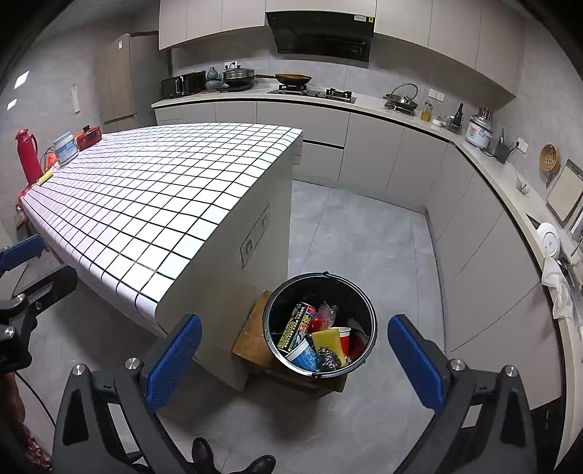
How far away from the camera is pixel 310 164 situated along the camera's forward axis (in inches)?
73.43

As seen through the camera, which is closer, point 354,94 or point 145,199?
point 145,199

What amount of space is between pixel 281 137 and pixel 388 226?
1.352m

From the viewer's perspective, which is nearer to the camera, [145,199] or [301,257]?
[145,199]

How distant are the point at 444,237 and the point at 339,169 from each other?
1.036 meters

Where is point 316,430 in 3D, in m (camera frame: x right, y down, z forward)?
(0.102, 0.797, 0.760)

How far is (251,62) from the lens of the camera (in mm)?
1670

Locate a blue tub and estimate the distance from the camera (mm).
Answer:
[301,357], 476 mm

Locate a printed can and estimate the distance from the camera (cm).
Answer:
(296, 325), 51.2 cm

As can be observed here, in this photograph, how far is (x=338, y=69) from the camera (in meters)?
1.561

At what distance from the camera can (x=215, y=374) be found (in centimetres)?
53.3

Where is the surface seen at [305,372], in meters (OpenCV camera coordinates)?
(0.021, 0.217, 0.362)

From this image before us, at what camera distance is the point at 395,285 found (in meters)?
1.310

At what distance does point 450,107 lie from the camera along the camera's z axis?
141.4 centimetres

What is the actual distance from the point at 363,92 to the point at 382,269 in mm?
1663

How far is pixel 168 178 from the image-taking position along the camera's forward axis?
0.422 meters

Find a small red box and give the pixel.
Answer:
(88, 136)

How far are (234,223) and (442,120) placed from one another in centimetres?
205.1

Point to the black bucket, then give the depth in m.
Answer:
(272, 310), 0.462 m

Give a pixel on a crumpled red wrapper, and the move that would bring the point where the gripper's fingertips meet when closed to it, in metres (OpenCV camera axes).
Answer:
(323, 317), offset (0.070, 0.123, 0.393)

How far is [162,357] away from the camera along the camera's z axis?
2.72 inches

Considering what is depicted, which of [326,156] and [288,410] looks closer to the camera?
[288,410]

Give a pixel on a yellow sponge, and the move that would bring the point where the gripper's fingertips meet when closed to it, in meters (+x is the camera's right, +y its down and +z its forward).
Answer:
(325, 339), offset (0.075, 0.172, 0.370)
